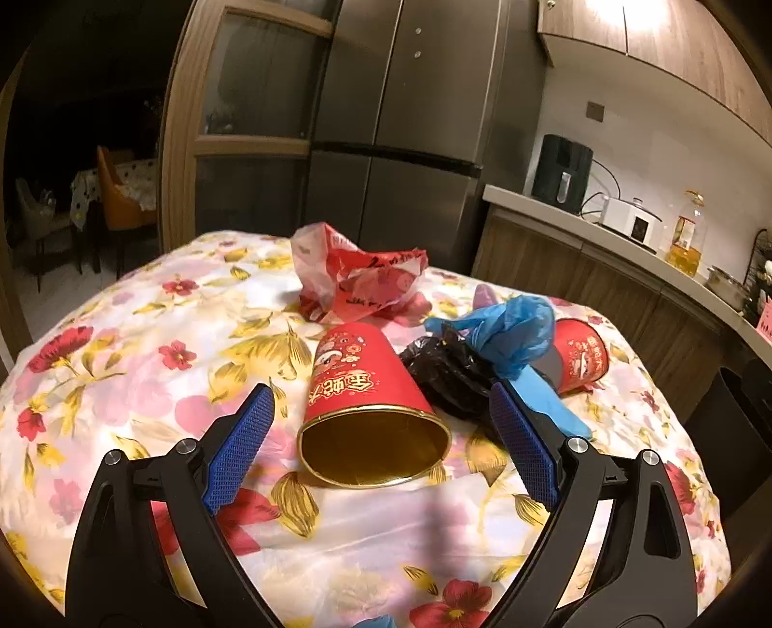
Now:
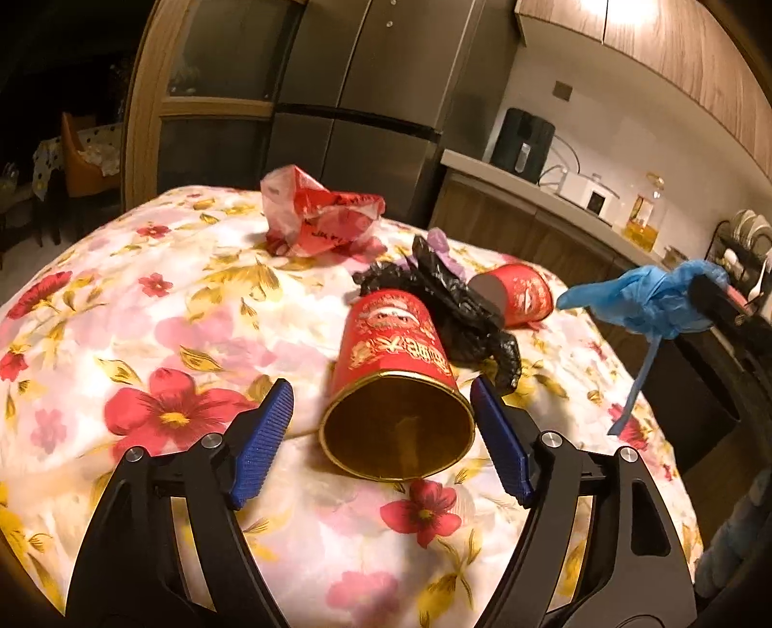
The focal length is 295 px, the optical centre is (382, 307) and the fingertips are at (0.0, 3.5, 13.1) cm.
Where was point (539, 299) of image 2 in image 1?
[595, 361]
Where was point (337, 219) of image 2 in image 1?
[377, 277]
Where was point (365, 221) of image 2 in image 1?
[407, 279]
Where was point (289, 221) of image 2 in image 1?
[323, 282]
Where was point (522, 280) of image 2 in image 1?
[577, 343]
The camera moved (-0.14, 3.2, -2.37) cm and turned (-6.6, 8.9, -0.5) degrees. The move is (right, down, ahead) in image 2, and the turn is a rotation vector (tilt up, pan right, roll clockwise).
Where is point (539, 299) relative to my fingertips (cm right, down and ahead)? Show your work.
Same point in image 1: (595, 361)
Lens distortion: too large to triangulate
Estimated depth ≈ 26.6 cm
Right of the camera ≈ 15.7 cm
Down from the camera ≈ -0.8 cm
Offset = (right, down, depth) - fingertips = (15.7, -0.8, 26.6) - (0.0, 3.5, 13.1) = (15.7, -4.3, 13.5) cm
Would the fingertips close on that exact spot? no
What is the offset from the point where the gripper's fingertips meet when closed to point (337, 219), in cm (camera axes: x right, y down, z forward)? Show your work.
Same point in image 1: (377, 277)
Lens distortion: too large to triangulate
Estimated depth ≈ 27.8 cm
Right of the camera ≈ -4.4 cm
Down from the camera ≈ -8.7 cm
Offset = (right, down, depth) - fingertips = (-4.4, -8.7, 27.8) - (0.0, 3.5, 13.1) = (-4.4, -12.2, 14.7) cm
Would the fingertips close on that exact spot? no
